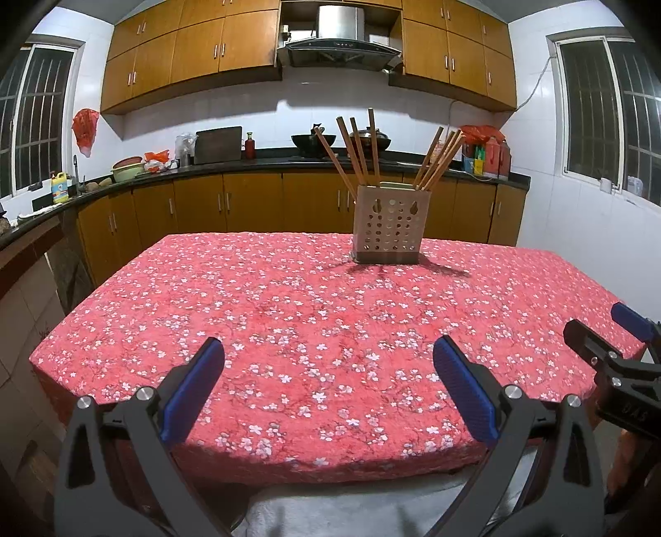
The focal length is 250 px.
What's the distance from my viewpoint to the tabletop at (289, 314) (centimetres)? 31.5
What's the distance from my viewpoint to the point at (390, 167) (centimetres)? 146.1
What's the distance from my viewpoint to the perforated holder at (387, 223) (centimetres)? 43.2
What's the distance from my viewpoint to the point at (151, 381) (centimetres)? 19.0
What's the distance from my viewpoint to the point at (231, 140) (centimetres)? 174.5
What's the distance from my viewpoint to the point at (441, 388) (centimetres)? 20.9
